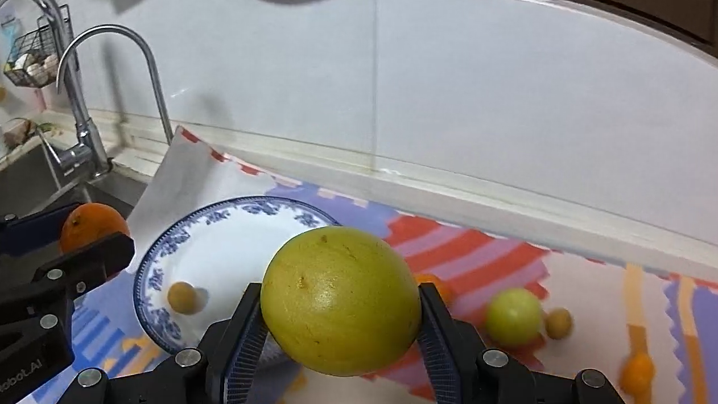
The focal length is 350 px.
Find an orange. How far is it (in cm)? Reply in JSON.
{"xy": [90, 222], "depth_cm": 14.1}
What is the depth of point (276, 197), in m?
0.41
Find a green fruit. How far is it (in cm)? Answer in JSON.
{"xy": [514, 317], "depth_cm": 23.4}
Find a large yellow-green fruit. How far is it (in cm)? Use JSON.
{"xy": [340, 301], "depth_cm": 9.0}
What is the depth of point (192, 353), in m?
0.07
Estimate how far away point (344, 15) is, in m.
0.31
